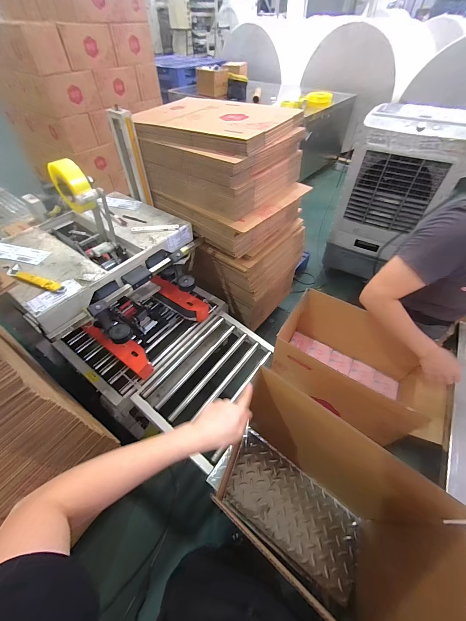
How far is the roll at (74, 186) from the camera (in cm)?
81.7
